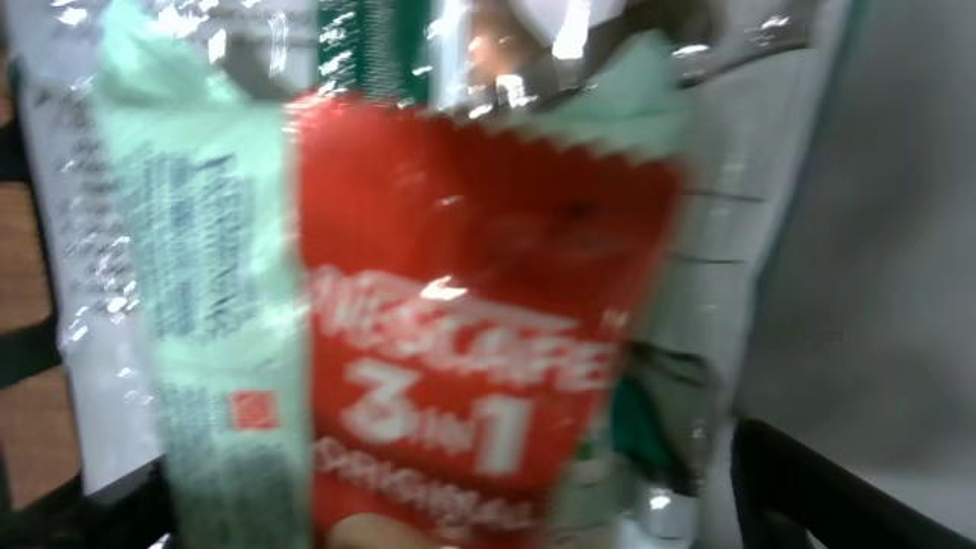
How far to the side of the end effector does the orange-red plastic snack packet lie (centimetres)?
left by 0.3
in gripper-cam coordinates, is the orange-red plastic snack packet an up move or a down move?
up
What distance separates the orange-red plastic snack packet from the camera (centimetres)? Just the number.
5.8
